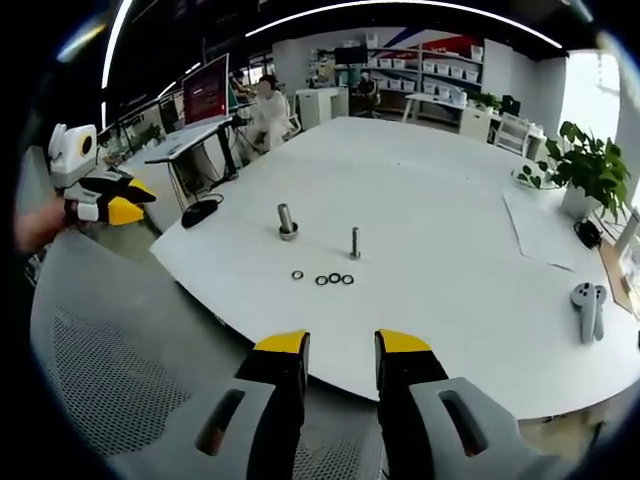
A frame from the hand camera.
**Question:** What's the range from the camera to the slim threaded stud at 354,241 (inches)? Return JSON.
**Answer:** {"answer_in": 12.7}

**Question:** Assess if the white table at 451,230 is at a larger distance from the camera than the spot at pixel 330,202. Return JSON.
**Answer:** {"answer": false}

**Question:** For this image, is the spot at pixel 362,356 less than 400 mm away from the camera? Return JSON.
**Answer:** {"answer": true}

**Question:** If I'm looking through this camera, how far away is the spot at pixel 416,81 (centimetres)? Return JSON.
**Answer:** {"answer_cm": 378.0}

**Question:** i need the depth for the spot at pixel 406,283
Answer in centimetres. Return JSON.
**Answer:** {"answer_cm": 30.1}

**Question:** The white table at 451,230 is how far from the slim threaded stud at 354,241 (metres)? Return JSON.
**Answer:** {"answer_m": 0.211}

